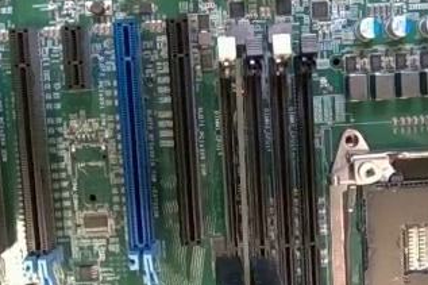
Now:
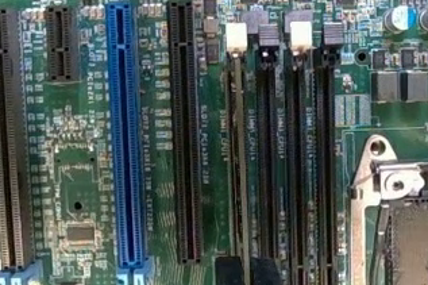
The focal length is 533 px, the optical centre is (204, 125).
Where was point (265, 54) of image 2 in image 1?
[252, 62]
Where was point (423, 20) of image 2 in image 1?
[387, 29]
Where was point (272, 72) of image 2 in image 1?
[258, 77]
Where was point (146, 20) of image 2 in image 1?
[148, 35]
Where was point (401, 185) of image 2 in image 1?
[373, 172]
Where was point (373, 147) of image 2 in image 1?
[348, 140]
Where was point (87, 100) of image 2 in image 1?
[98, 105]
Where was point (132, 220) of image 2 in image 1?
[141, 209]
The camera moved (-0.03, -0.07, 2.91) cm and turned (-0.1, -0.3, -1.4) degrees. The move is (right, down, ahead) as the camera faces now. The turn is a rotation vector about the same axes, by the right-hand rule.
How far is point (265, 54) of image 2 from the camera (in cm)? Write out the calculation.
Same point in image 1: (252, 62)
Lens distortion: small
Without the rotation = (252, 62) rotated by (0.1, 0.3, 1.4) degrees = (256, 62)
Shift in x = 256 − 265 = -9 px, too small to triangulate
Depth by eye ≈ 17.8 cm
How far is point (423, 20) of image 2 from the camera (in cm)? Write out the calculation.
Same point in image 1: (387, 29)
Lens distortion: small
Without the rotation = (387, 29) rotated by (0.1, 0.3, 1.4) degrees = (392, 32)
Shift in x = 392 − 423 = -31 px
Pixels from centre = 392 − 204 = 188 px
Depth = (focal length × move right − pixels from centre × move ahead) / shift = (533 × (-0.03) − 188 × 2.91) / (-31) = (-15.99 − 547.08) / (-31) = -563.07 / (-31) = 18.2 cm
